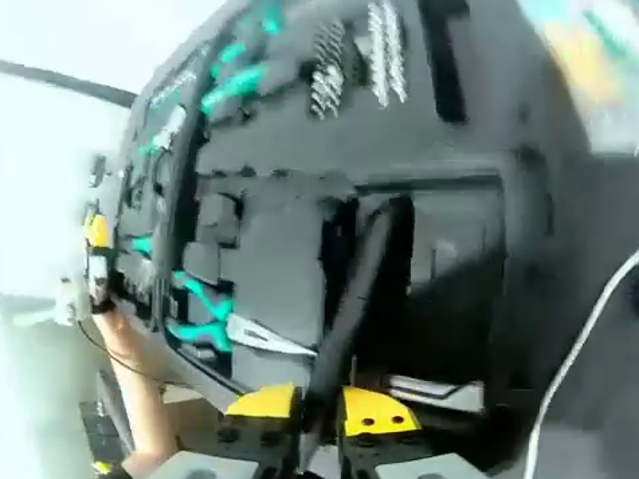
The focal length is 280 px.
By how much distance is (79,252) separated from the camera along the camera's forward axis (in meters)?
0.726

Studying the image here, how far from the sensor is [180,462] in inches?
1.89

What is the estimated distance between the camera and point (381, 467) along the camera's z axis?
0.054m

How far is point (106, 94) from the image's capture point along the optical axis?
650 mm

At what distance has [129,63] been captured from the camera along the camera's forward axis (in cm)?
56.1

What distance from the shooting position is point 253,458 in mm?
58

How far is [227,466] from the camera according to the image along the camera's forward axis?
0.167 feet

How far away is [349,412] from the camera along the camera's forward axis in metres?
0.086

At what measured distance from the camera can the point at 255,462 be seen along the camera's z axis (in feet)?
0.181
